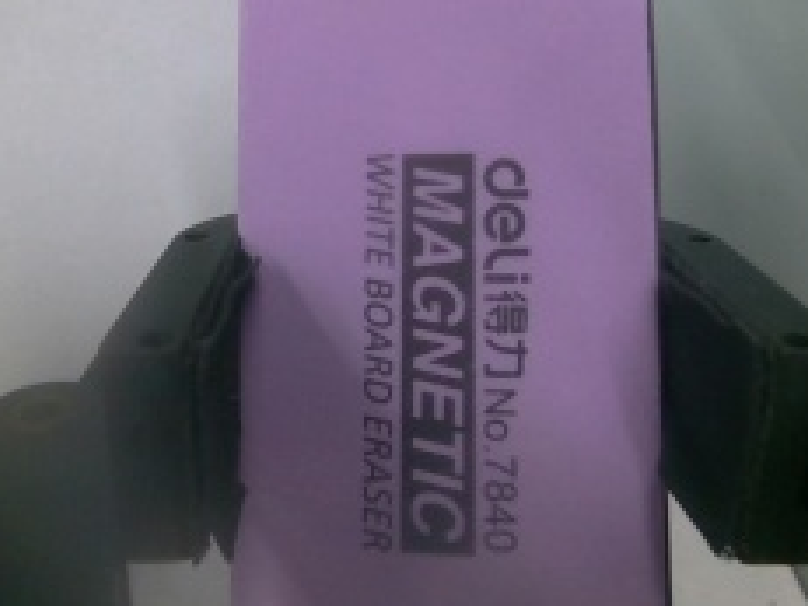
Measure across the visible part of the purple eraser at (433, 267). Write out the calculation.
Actual span ≈ 4.5 cm
Opposite edges: (260, 267), (655, 267)
Span in pixels = 655 − 260 = 395 px
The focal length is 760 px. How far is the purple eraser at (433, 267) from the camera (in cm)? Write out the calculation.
Depth = focal length × actual span ÷ span in pixels = 760 × 4.5 ÷ 395 = 8.7 cm
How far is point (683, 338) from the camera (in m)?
0.081
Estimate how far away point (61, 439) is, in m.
0.064
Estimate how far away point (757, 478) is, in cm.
7.1
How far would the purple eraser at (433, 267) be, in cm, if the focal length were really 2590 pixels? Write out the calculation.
Depth = focal length × actual span ÷ span in pixels = 2590 × 4.5 ÷ 395 = 29.5 cm
